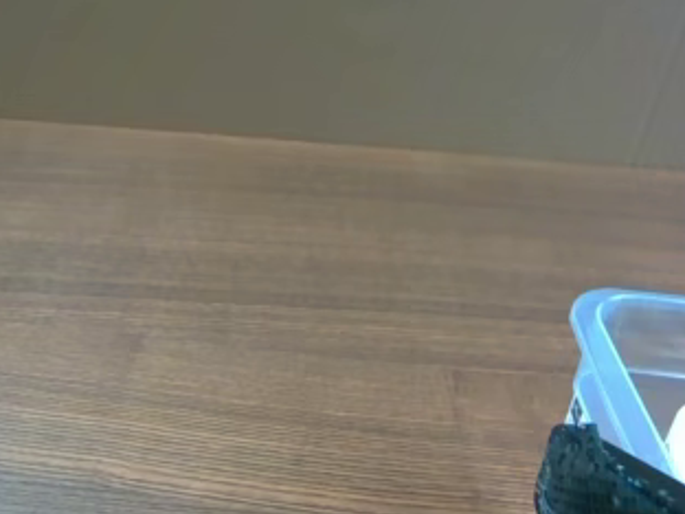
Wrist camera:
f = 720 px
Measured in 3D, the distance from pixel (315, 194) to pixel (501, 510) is 0.286 m.
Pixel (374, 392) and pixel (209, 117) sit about 0.338 m from each other.
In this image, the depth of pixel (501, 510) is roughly 0.324 m.
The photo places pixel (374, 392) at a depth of 0.375 m.
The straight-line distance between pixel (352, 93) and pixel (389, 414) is 0.328 m.
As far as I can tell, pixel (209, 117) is 0.620 m from the camera.
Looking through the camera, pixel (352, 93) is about 0.611 m away.
